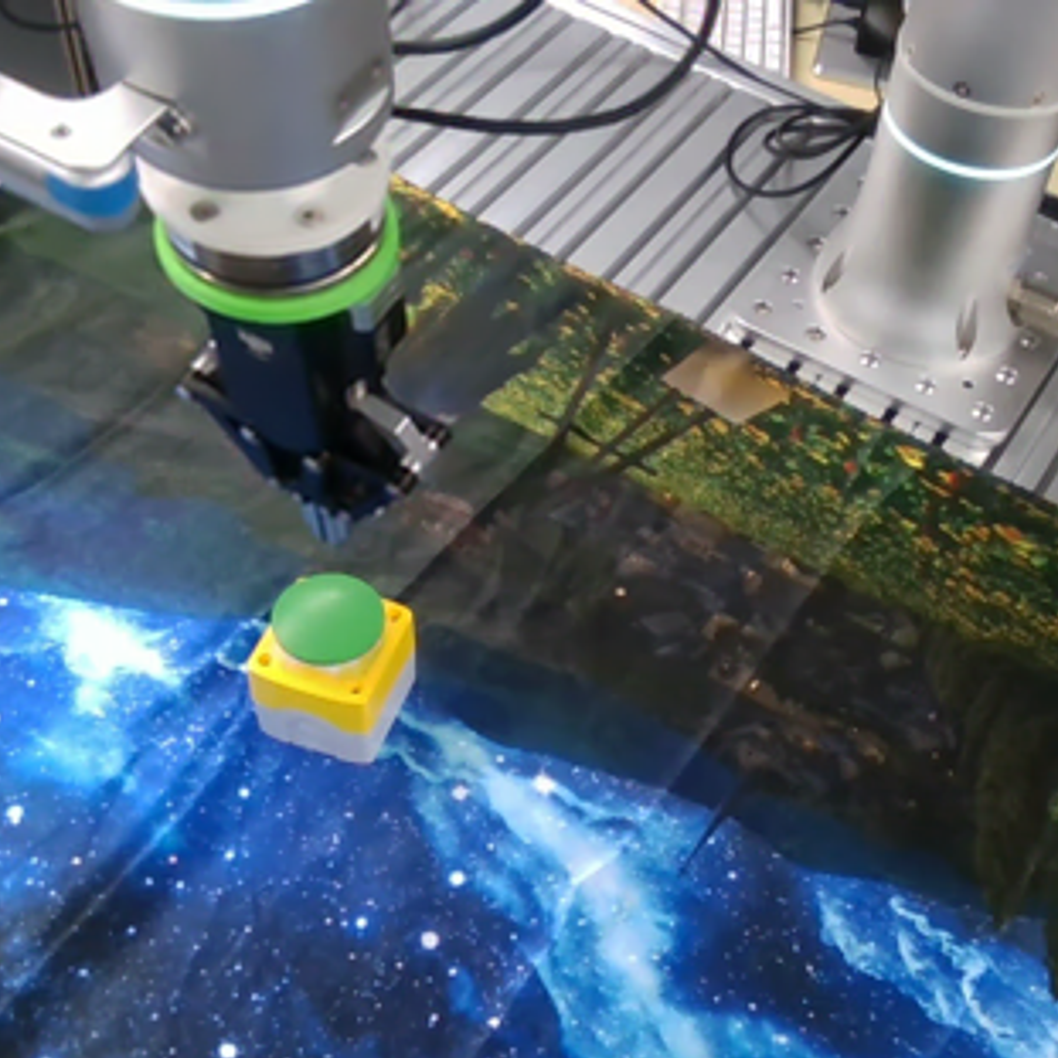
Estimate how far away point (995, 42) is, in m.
0.941
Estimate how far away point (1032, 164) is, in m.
1.017
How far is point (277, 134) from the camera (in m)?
0.491
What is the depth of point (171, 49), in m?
0.462
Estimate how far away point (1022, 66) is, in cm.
94.9
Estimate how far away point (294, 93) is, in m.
0.481
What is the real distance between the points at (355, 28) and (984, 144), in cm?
60.3
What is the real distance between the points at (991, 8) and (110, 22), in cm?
61.2
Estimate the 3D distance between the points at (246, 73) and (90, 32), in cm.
5.4
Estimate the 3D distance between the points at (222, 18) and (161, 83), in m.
0.030
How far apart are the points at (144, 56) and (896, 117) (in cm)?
65.7
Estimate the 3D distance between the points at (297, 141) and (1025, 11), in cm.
57.5
